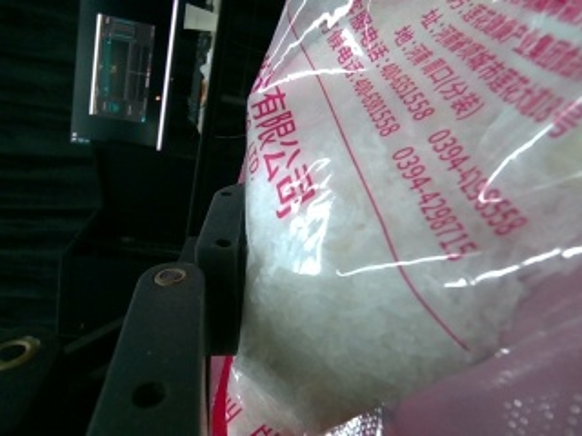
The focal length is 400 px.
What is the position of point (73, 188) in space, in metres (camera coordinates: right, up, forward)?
(-1.044, 0.144, 1.861)

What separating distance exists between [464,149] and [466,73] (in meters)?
0.02

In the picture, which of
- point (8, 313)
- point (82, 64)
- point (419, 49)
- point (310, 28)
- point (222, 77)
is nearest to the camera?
point (419, 49)

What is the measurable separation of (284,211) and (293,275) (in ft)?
0.05

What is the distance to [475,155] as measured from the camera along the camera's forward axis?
0.07 m

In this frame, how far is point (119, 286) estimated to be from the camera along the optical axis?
155.3cm

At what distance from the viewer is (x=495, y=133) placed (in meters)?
0.07

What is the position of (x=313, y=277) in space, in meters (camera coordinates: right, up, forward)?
(0.004, -0.012, 0.078)

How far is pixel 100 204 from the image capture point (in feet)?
5.58

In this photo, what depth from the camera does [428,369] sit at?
0.221 feet

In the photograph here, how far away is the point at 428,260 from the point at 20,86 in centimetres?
213.5

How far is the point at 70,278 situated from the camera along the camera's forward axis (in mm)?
1499

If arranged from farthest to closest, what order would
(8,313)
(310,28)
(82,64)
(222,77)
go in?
(8,313), (82,64), (222,77), (310,28)

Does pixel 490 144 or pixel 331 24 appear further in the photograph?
pixel 331 24

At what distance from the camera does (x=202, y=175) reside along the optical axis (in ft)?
3.86

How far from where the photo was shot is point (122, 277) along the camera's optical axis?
5.095 feet

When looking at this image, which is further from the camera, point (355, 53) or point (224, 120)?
point (224, 120)

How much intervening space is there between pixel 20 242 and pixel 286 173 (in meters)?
2.24

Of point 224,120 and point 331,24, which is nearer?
point 331,24

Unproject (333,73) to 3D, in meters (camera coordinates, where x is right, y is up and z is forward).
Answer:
(0.010, 0.035, 0.097)

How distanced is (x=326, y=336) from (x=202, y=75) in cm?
136.8

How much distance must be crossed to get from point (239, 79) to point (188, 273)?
63.22 inches

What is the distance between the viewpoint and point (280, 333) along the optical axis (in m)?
0.08
